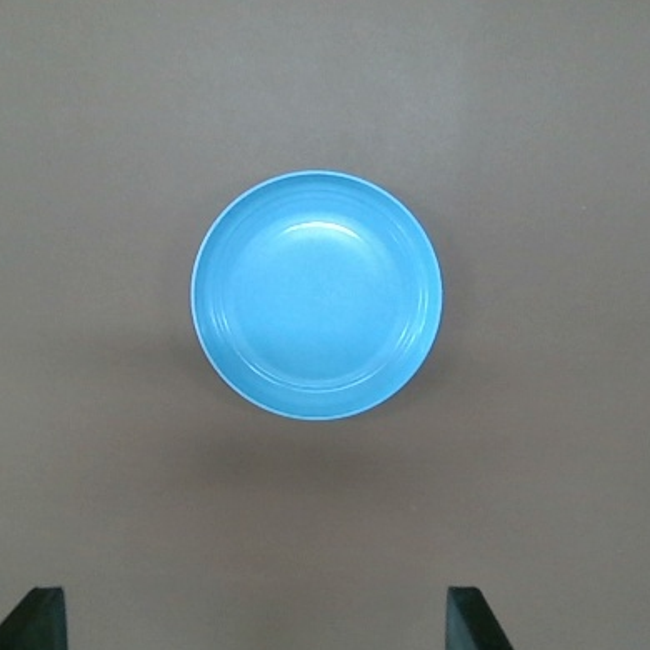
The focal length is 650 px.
the blue plate located at (317, 275) width, estimated - 19.5 centimeters
measured depth of the blue plate located at (317, 275) - 52.1 centimeters
